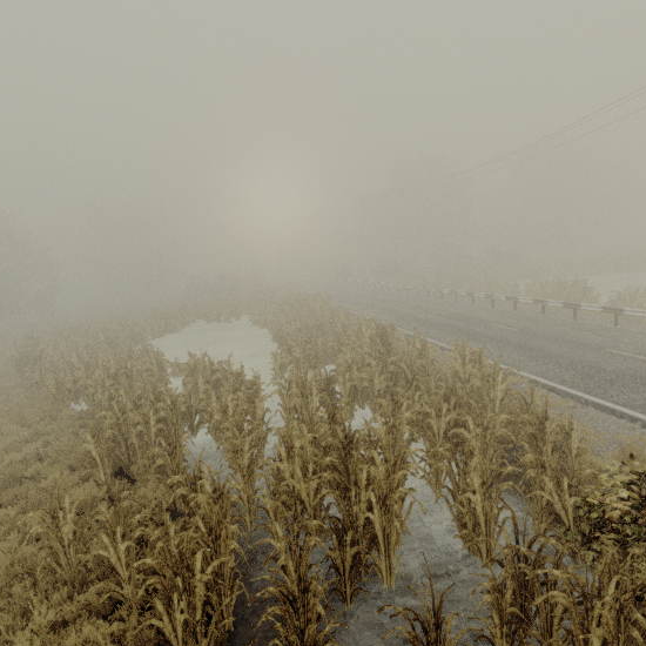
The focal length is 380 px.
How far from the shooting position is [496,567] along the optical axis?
18.2ft

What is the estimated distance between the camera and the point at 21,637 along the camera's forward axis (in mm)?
4405

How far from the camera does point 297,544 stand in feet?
15.6

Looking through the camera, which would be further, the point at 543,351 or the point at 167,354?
the point at 167,354

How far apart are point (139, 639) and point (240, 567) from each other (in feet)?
5.48

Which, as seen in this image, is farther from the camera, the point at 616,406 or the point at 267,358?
the point at 267,358

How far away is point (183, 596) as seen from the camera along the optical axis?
4110 mm

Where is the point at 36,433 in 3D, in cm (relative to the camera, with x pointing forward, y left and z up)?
(1203, 928, -361)

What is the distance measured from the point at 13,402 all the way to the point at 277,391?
1127cm

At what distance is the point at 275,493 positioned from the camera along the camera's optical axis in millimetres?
6191

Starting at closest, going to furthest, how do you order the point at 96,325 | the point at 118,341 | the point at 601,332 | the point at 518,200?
the point at 601,332
the point at 118,341
the point at 96,325
the point at 518,200

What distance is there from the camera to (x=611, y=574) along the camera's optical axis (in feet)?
12.0

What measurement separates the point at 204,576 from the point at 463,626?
10.9ft

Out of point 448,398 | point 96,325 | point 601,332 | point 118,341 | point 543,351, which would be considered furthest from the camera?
point 96,325

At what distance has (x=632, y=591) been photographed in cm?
360

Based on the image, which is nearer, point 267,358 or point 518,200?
point 267,358

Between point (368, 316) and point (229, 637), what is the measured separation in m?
21.3
